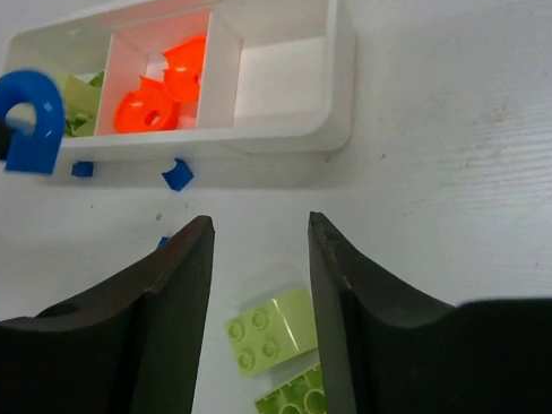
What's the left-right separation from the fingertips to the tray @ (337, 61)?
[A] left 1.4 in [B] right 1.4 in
B
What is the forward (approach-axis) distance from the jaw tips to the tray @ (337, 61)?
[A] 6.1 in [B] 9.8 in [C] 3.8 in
C
